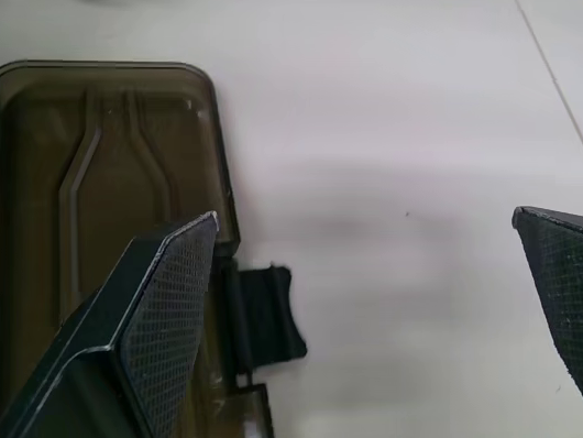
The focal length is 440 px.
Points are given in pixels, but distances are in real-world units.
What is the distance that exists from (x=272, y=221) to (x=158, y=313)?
102mm

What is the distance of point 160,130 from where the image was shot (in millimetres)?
176

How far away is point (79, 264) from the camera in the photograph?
147 mm

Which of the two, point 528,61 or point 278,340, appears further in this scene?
point 528,61

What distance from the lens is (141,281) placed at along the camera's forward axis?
6.8 centimetres

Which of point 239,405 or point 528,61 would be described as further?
point 528,61

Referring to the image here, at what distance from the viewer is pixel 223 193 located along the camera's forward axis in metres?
0.17

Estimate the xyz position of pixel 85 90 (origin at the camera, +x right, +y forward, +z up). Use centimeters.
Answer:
(-8.3, 17.4, 5.2)

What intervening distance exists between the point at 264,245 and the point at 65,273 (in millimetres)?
68

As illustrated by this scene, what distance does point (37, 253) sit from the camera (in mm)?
147

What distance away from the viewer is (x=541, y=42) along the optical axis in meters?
0.29

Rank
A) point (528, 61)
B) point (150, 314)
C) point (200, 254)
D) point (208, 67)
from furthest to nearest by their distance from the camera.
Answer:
point (528, 61) > point (208, 67) > point (200, 254) > point (150, 314)

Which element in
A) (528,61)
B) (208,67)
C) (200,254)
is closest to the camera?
(200,254)

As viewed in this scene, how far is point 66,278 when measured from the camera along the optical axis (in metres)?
0.14

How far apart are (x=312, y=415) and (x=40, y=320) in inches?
3.62

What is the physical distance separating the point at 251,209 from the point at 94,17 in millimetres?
117

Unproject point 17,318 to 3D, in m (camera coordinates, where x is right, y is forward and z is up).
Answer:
(-0.086, 0.138, -0.031)

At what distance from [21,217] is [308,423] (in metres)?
0.12

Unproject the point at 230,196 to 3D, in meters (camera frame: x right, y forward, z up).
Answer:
(-0.024, 0.171, 0.009)

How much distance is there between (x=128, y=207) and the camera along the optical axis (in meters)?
0.16

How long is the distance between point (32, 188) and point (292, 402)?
0.383 feet

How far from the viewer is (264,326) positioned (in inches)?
5.90

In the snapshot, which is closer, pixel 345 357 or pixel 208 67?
pixel 345 357
